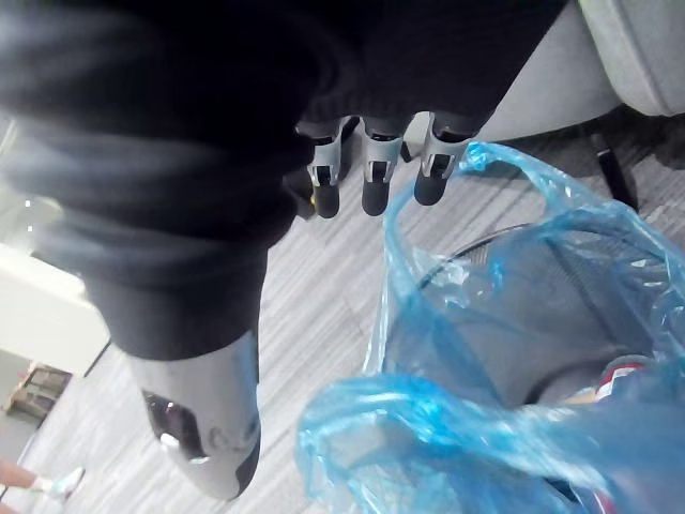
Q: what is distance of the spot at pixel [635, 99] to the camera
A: approx. 13 in
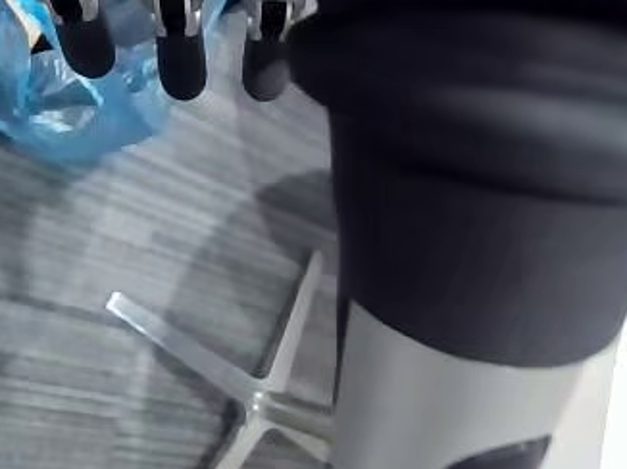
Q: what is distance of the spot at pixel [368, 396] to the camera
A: approx. 3 in
